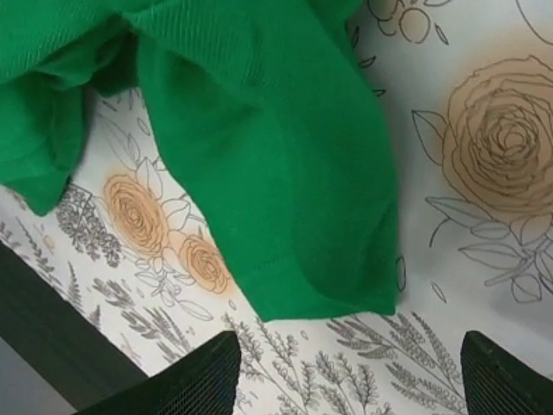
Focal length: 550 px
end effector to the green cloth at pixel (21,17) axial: 2 cm.
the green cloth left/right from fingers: Left by 6 cm.
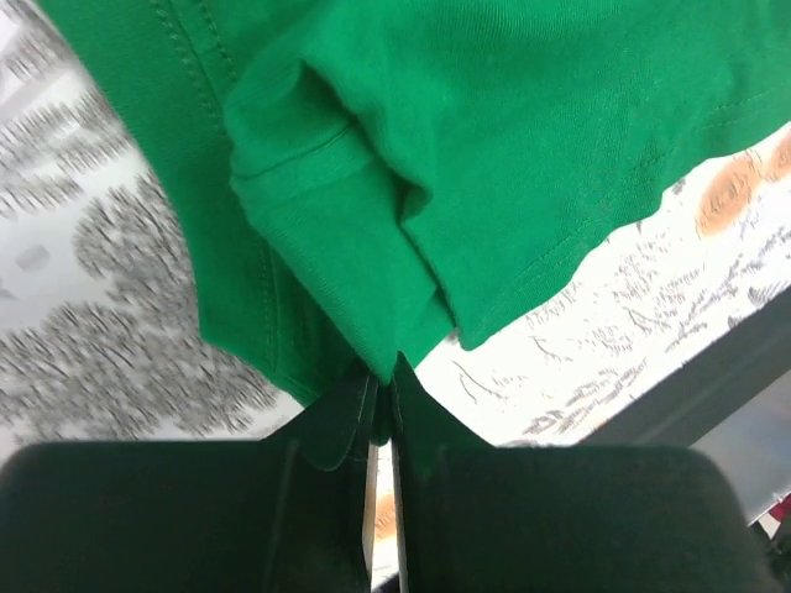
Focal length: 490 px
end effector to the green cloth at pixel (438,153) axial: 4 cm.
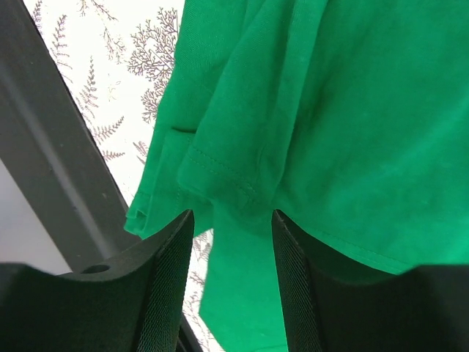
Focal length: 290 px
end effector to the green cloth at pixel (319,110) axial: 3 cm.
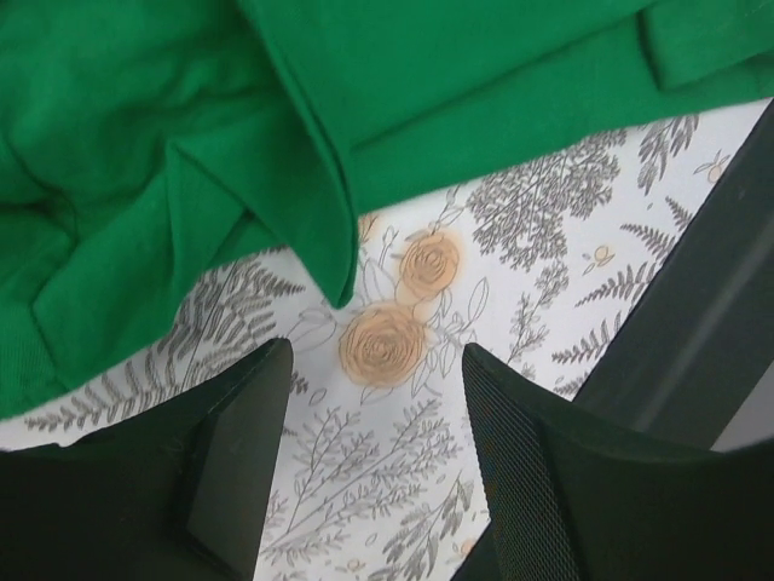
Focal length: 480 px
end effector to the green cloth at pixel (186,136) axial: 5 cm.
